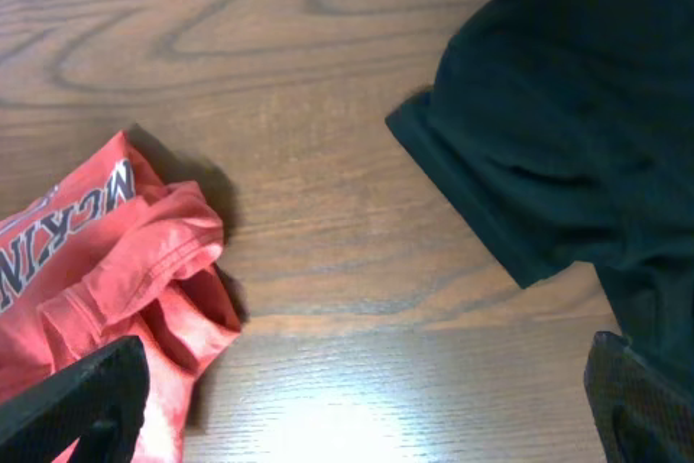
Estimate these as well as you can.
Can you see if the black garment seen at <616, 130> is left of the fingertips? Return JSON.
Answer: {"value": false}
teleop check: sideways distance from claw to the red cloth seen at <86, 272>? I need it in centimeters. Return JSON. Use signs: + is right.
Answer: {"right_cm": -18}
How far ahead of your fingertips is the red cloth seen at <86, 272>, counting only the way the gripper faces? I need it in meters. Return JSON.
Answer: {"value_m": 0.19}
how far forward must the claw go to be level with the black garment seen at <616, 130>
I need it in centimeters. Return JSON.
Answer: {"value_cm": 22}
